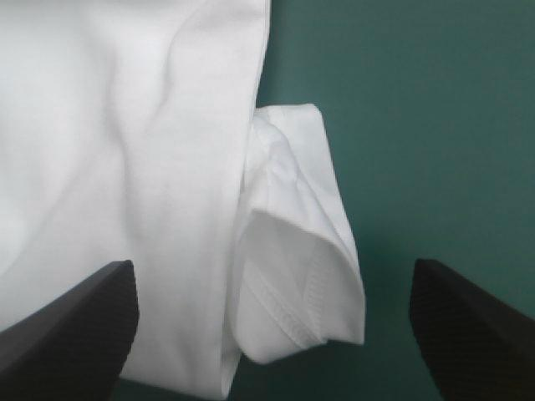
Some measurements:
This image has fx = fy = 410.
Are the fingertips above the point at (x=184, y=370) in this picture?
Yes.
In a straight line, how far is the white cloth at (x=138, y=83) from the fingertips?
The gap between the jaw tips and the white cloth at (x=138, y=83) is about 108 mm.
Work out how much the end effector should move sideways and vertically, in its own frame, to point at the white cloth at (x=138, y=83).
To line the gripper up with the white cloth at (x=138, y=83) in its own frame, it should move 56 mm left and 50 mm up.
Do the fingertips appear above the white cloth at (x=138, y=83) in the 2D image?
No.
